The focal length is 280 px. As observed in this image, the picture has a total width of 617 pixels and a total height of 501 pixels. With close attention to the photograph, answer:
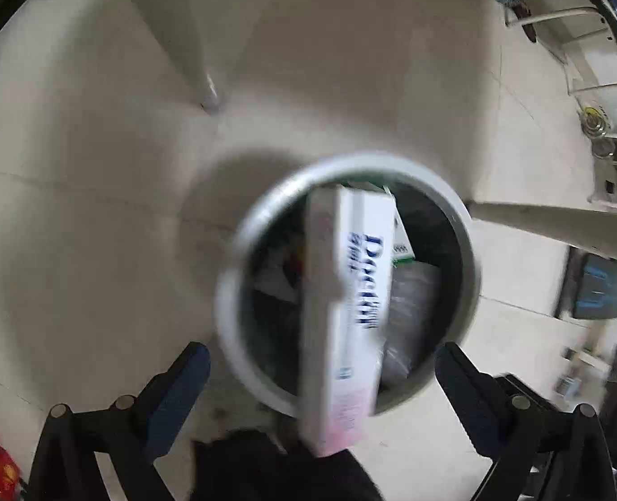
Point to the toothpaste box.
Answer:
(350, 300)

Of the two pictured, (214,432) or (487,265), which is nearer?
(214,432)

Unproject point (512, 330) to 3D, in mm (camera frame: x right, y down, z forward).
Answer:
(713, 273, 744)

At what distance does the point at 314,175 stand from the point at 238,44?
40.2 cm

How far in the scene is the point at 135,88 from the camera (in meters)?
0.39

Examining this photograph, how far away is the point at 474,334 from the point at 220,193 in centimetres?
76.2

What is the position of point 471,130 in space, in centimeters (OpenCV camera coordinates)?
(40.0, -30.6, 55.2)

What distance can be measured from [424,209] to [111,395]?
2.472 ft

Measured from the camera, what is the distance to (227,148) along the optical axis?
1.489 ft

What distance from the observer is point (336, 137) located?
491 mm

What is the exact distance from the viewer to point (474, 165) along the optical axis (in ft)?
1.88

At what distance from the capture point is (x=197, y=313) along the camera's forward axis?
19.54 inches

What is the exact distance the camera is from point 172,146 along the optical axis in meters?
0.43

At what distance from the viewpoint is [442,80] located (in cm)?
51.0

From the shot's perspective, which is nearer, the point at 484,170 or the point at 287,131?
the point at 287,131

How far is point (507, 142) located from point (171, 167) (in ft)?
2.72

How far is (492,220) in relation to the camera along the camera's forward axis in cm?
48.1

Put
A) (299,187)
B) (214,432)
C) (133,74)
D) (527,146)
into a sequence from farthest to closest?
1. (527,146)
2. (214,432)
3. (133,74)
4. (299,187)
